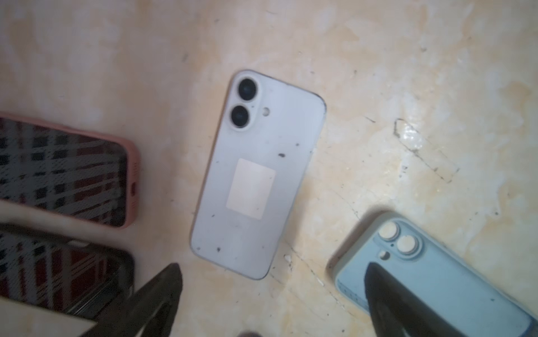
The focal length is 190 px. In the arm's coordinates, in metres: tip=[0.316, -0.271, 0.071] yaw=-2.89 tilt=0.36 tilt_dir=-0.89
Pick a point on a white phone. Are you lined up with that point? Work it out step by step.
White phone: at (258, 175)
Spot straight below the gripper: (282, 223)
Offset right in the picture ≈ -0.019 m
Offset up in the picture ≈ 0.037 m
Picture right, in the arm's axes = (cos(yaw), sin(yaw)) = (cos(-2.89), sin(-2.89)) = (-0.969, -0.249)
Picture up, in the arm's axes = (-sin(yaw), cos(yaw)) = (0.249, -0.969)
Move = offset right × picture right + offset up × picture up = -0.019 × (-0.969, -0.249) + 0.037 × (0.249, -0.969) = (0.028, -0.031) m
New position = tip + move = (0.316, -0.271) + (0.028, -0.031) = (0.344, -0.302) m
Distance to move = √(0.028² + (-0.031)²) = 0.042 m
Lined up (within 0.02 m)? 0.042 ≥ 0.02, so no
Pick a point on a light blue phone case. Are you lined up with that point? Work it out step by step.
Light blue phone case: at (431, 280)
Spot straight below the gripper: (282, 223)
Offset right in the picture ≈ 0.114 m
Offset up in the picture ≈ -0.037 m
Picture right, in the arm's axes = (cos(yaw), sin(yaw)) = (cos(-2.89), sin(-2.89)) = (-0.969, -0.249)
Picture up, in the arm's axes = (-sin(yaw), cos(yaw)) = (0.249, -0.969)
Move = offset right × picture right + offset up × picture up = 0.114 × (-0.969, -0.249) + (-0.037) × (0.249, -0.969) = (-0.120, 0.007) m
New position = tip + move = (0.316, -0.271) + (-0.120, 0.007) = (0.196, -0.264) m
Distance to move = √((-0.120)² + 0.007²) = 0.120 m
Lined up (within 0.02 m)? 0.120 ≥ 0.02, so no
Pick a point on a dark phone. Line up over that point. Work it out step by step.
Dark phone: at (58, 277)
Spot straight below the gripper: (282, 223)
Offset right in the picture ≈ -0.214 m
Offset up in the picture ≈ -0.060 m
Picture right, in the arm's axes = (cos(yaw), sin(yaw)) = (cos(-2.89), sin(-2.89)) = (-0.969, -0.249)
Picture up, in the arm's axes = (-sin(yaw), cos(yaw)) = (0.249, -0.969)
Move = offset right × picture right + offset up × picture up = -0.214 × (-0.969, -0.249) + (-0.060) × (0.249, -0.969) = (0.192, 0.111) m
New position = tip + move = (0.316, -0.271) + (0.192, 0.111) = (0.508, -0.160) m
Distance to move = √(0.192² + 0.111²) = 0.222 m
Lined up already (within 0.02 m)? 0.222 ≥ 0.02, so no
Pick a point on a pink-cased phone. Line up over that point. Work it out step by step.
Pink-cased phone: at (73, 172)
Spot straight below the gripper: (282, 223)
Offset right in the picture ≈ -0.177 m
Offset up in the picture ≈ 0.037 m
Picture right, in the arm's axes = (cos(yaw), sin(yaw)) = (cos(-2.89), sin(-2.89)) = (-0.969, -0.249)
Picture up, in the arm's axes = (-sin(yaw), cos(yaw)) = (0.249, -0.969)
Move = offset right × picture right + offset up × picture up = -0.177 × (-0.969, -0.249) + 0.037 × (0.249, -0.969) = (0.181, 0.008) m
New position = tip + move = (0.316, -0.271) + (0.181, 0.008) = (0.497, -0.263) m
Distance to move = √(0.181² + 0.008²) = 0.181 m
Lined up already (within 0.02 m)? 0.181 ≥ 0.02, so no
